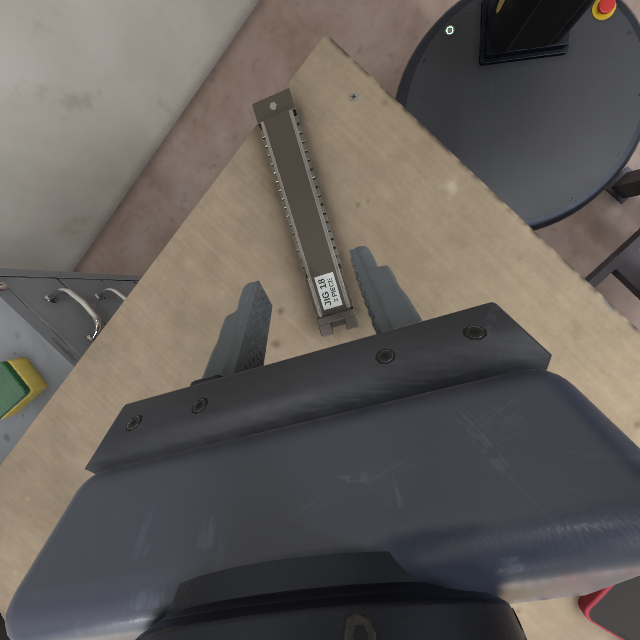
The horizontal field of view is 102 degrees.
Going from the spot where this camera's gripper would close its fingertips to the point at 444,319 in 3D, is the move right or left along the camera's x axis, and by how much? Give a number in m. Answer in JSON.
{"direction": "right", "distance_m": 0.038}

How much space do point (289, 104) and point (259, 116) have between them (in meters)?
0.025

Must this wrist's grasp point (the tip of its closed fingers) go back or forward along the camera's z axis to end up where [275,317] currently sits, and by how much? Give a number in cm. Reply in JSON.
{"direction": "forward", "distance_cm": 8.6}

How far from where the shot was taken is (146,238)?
3.405 feet

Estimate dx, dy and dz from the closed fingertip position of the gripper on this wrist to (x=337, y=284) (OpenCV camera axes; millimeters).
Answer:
(21, -5, 57)

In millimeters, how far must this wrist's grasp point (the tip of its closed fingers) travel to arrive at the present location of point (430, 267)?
121

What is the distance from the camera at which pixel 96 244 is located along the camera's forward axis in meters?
1.067

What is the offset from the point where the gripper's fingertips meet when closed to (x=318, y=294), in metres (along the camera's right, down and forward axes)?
(0.006, 0.003, 0.060)

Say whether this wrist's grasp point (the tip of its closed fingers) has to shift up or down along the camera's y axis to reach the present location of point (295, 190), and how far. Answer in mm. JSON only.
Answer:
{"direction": "up", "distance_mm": 79}

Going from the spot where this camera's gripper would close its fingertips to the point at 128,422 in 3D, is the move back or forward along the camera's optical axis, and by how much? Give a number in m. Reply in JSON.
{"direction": "back", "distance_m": 0.081}

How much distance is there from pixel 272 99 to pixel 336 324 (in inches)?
7.28

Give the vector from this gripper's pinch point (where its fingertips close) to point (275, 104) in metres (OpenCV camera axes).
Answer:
(-0.028, -0.144, 0.048)

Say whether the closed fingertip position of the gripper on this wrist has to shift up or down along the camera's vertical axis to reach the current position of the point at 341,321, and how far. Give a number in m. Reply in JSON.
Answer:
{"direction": "down", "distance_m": 0.026}

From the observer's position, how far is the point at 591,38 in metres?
0.583

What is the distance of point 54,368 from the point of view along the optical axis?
430mm

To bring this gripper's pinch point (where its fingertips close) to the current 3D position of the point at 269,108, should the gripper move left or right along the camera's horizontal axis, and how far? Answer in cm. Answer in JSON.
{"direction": "left", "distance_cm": 3.3}

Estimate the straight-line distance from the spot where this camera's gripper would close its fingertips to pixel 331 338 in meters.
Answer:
0.093

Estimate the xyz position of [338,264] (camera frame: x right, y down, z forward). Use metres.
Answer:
(0.016, -0.047, 0.216)

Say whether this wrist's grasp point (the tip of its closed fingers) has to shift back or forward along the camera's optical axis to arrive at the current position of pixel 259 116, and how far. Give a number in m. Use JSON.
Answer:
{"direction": "forward", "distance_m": 0.050}
